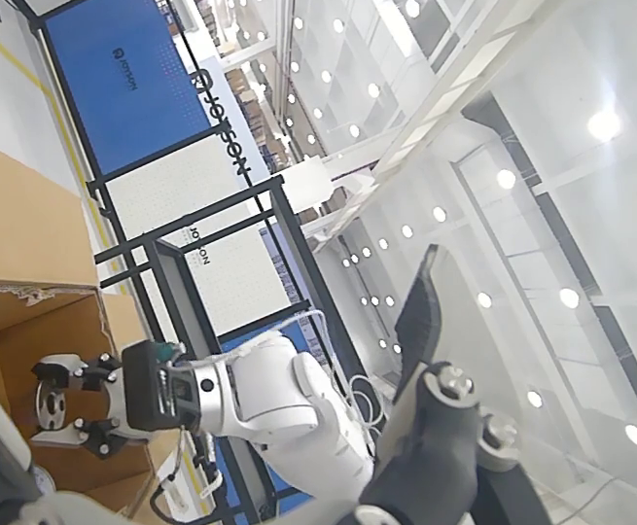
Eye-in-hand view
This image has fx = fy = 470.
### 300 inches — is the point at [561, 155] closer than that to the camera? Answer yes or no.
Yes

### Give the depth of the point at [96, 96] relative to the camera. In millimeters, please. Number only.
3242

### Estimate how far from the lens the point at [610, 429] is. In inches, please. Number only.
234.6

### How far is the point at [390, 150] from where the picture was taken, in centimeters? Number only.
596.2

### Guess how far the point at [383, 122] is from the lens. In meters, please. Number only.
5.955

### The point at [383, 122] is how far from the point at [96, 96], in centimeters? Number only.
369.1

